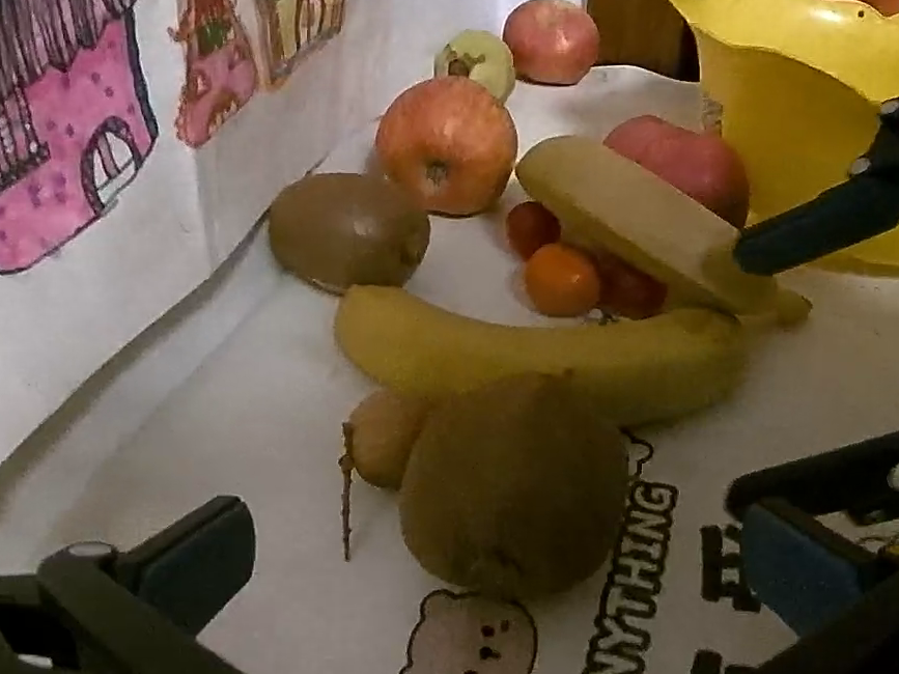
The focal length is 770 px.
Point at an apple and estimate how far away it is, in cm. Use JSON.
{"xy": [551, 43], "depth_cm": 50.6}
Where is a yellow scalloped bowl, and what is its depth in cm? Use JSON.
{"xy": [834, 87], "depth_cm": 26.8}
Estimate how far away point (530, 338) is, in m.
0.25
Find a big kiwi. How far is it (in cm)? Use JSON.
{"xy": [512, 492], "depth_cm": 17.5}
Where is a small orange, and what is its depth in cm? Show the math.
Location: (561, 279)
Edge pixels: (522, 279), (600, 279)
Size in the image = 600 - 522 = 78 px
Actual size ≈ 3.1 cm
Distance from the camera = focal length · actual size / size in the image = 770 · 3.1 / 78 = 30.6 cm
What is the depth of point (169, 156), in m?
0.22
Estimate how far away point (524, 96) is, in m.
0.51
